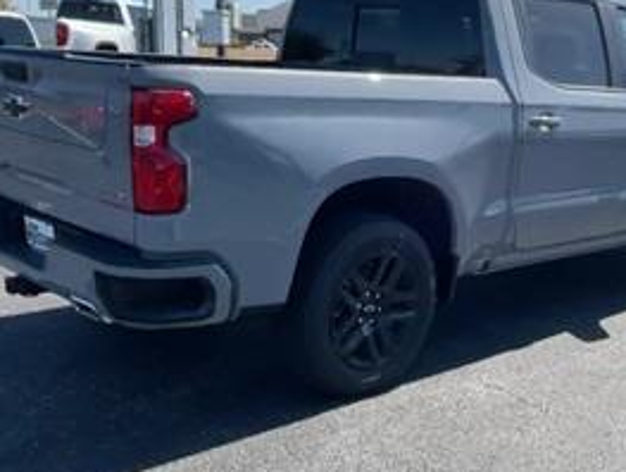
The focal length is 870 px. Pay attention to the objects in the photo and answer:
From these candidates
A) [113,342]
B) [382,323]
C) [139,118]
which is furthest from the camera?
[113,342]

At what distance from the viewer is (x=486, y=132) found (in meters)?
4.26

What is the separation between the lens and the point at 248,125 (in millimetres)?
3410

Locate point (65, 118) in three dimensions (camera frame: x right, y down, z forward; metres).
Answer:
(-0.99, -0.47, 3.69)

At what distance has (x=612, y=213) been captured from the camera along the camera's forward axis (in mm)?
5124

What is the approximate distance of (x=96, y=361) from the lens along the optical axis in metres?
4.57

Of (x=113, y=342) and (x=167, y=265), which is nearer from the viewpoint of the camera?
(x=167, y=265)

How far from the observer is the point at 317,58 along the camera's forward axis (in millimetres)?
5212

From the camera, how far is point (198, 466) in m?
3.48

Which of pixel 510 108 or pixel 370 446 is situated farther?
pixel 510 108

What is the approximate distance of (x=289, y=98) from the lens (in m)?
3.52

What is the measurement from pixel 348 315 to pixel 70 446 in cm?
131

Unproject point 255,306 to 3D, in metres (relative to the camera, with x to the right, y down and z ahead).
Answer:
(-0.23, 0.29, 3.57)

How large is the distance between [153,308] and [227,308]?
283 mm

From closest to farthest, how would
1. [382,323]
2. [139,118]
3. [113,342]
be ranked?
[139,118] < [382,323] < [113,342]

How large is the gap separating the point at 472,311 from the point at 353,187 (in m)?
1.91

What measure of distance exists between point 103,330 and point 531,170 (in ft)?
8.42

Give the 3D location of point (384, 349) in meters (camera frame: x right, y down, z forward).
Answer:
(0.35, 0.55, 4.16)

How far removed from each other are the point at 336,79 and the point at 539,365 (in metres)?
1.95

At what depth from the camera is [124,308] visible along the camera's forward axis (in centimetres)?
334

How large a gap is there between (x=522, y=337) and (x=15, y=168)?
9.40 feet

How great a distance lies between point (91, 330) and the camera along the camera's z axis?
505 cm

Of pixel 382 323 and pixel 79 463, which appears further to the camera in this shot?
pixel 382 323
